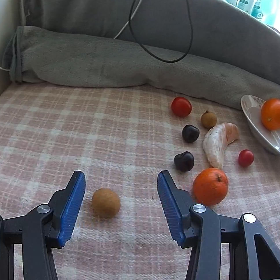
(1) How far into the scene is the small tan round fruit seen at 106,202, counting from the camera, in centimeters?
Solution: 14.1 cm
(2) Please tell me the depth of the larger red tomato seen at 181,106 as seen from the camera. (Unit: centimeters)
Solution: 26.1 cm
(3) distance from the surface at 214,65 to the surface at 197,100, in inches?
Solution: 3.0 in
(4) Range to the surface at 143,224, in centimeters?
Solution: 15.1 cm
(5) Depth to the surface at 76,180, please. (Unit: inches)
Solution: 4.0 in
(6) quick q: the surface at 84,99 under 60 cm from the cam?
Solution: yes
